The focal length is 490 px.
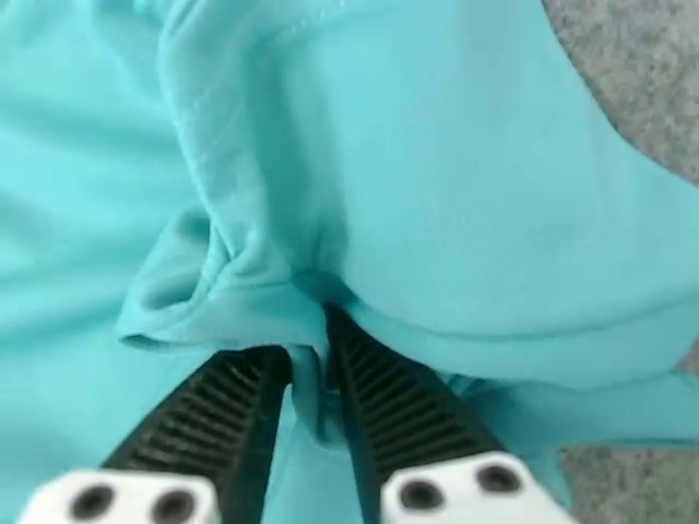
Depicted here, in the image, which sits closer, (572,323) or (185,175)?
(572,323)

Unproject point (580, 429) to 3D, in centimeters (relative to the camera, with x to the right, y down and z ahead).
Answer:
(5.8, 4.3, 12.3)

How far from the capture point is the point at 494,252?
11.9 centimetres

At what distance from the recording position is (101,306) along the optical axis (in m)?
0.144

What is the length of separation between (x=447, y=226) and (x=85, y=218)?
0.102 meters

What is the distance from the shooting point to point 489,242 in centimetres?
12.0

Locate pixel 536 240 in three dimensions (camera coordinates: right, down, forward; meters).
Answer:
(0.046, -0.004, 0.119)

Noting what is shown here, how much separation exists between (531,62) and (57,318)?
0.147 metres

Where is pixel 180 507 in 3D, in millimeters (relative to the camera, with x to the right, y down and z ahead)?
(-23, 36, 71)

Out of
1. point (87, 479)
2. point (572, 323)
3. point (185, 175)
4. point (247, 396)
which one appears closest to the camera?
point (87, 479)

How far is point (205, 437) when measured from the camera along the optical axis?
0.085 m

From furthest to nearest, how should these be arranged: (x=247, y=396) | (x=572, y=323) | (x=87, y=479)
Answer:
(x=572, y=323), (x=247, y=396), (x=87, y=479)

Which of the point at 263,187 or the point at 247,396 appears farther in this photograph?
the point at 263,187

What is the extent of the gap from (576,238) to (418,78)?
5.4 centimetres

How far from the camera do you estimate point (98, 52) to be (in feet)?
0.449

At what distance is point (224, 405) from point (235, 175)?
0.200 feet

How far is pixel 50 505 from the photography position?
0.223ft

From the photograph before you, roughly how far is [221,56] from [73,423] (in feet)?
0.372

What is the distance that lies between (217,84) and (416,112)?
0.168 feet

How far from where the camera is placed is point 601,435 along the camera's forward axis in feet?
0.400

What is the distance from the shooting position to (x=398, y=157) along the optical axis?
0.412 ft

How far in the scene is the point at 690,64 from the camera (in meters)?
0.120
